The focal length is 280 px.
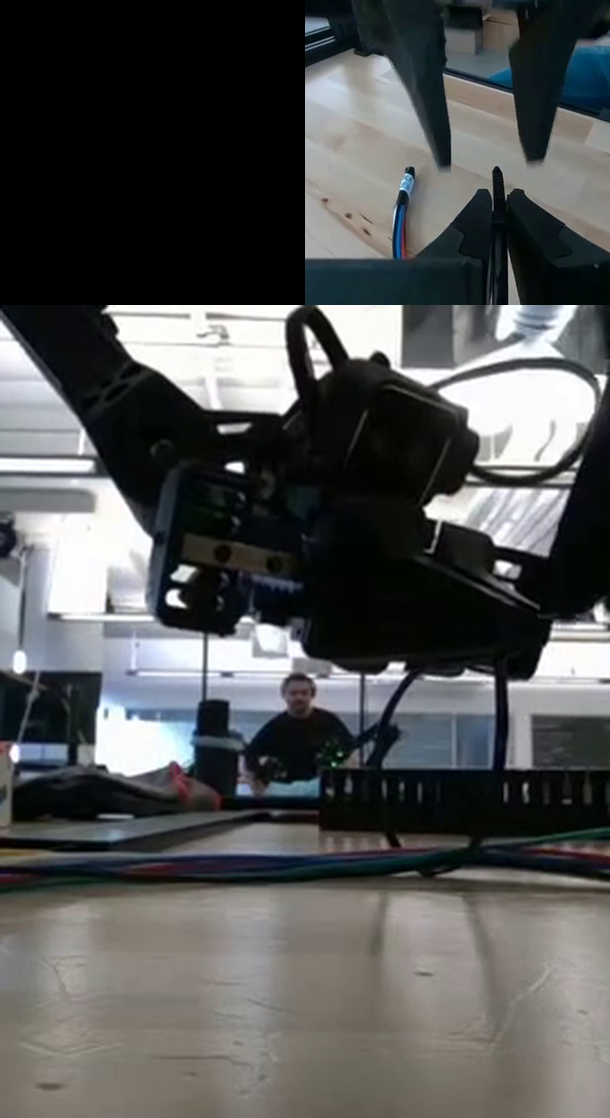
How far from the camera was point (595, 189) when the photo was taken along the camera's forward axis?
214 mm

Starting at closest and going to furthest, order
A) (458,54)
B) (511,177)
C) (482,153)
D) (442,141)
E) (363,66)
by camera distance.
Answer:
(442,141), (511,177), (482,153), (363,66), (458,54)

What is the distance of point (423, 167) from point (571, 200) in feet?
0.403

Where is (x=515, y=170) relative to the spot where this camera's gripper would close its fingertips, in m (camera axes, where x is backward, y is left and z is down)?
(-0.124, -0.033, -0.004)

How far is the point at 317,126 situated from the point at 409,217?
0.522 feet

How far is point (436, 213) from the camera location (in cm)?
20.2

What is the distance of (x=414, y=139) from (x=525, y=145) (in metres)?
0.159

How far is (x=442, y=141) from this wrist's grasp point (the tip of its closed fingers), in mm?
34

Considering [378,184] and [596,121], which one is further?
[596,121]

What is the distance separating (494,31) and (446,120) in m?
2.780

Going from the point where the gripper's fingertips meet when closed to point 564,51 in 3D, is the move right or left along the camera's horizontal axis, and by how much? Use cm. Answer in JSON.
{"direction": "right", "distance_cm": 3.0}

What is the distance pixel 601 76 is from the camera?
646mm

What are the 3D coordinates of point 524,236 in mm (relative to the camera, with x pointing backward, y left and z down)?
(-72, -18, 23)

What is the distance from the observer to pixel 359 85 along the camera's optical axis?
356 mm

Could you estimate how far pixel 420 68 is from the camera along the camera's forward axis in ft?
0.351

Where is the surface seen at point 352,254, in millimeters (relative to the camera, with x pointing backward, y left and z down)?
(-180, 67, 66)

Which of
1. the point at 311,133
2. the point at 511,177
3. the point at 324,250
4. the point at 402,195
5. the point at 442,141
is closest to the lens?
the point at 442,141

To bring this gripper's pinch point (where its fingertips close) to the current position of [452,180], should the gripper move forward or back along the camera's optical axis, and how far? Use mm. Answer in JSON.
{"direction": "forward", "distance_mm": 118}

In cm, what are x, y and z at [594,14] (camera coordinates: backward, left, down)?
(-11.9, -6.1, -6.2)

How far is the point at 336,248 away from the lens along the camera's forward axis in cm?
18.3

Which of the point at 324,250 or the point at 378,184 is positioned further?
the point at 378,184

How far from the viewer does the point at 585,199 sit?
206mm

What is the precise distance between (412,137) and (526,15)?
0.542 feet

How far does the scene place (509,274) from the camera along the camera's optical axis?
16.4 cm

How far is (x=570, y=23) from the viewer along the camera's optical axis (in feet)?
0.380

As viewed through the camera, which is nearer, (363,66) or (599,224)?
(599,224)

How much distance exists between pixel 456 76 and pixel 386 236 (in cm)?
24.5
